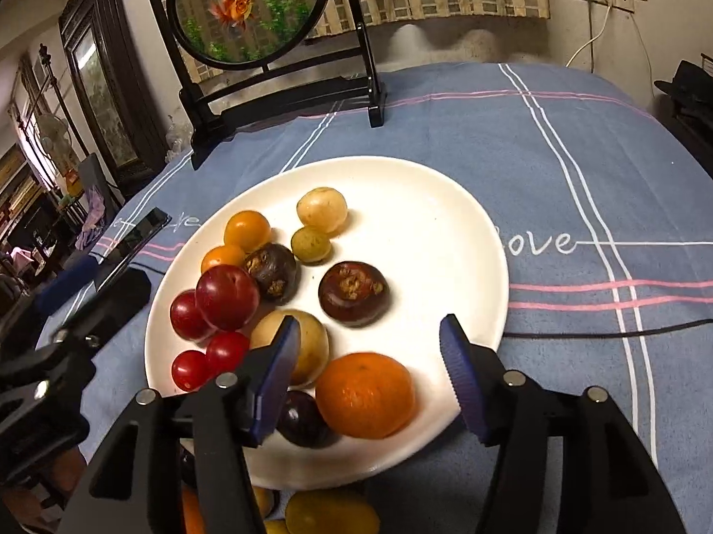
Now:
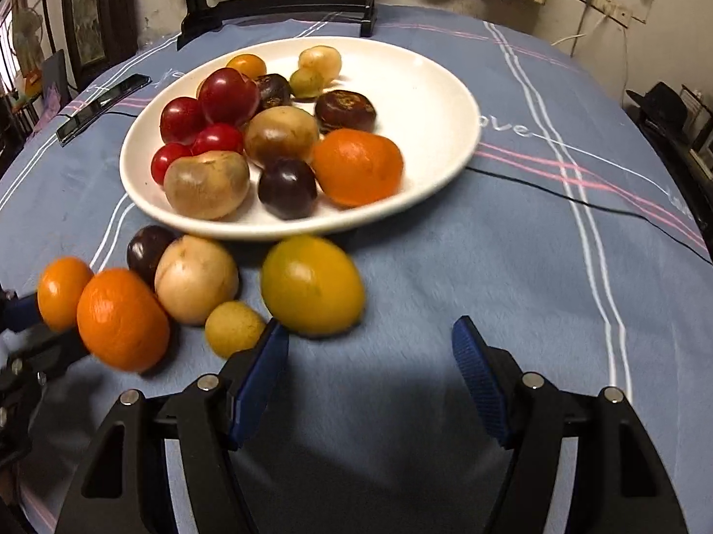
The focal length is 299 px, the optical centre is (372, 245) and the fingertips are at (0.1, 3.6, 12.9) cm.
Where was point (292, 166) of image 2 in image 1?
[297, 407]
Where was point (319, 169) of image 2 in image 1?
[323, 410]
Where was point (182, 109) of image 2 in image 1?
[188, 308]
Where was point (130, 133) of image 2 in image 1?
[149, 326]
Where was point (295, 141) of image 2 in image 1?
[298, 368]
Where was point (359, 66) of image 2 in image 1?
[369, 194]
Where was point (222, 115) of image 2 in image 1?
[226, 322]
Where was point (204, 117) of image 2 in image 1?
[209, 324]
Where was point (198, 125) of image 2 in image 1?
[207, 328]
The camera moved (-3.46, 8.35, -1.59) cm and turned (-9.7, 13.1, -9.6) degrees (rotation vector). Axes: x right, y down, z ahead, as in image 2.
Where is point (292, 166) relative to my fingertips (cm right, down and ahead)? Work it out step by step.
In image 1: (297, 407)
Lens distortion: too large to triangulate
Depth: about 13.5 cm
Right of the camera: about -3.8 cm
Down from the camera: about -3.7 cm
Offset = (right, down, depth) - fingertips = (-3.8, -3.7, 13.5) - (0.1, 3.6, 12.9) = (-3.9, -7.3, 0.6) cm
Between the fingers? no
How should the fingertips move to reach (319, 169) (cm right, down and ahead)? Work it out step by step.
In image 1: (323, 410)
Lens distortion: too large to triangulate
Depth: about 13.6 cm
Right of the camera: about -2.5 cm
Down from the camera: about -3.6 cm
Offset = (right, down, depth) - fingertips = (-2.5, -3.6, 13.6) - (0.1, 3.6, 12.9) = (-2.6, -7.2, 0.7) cm
Between the fingers? no
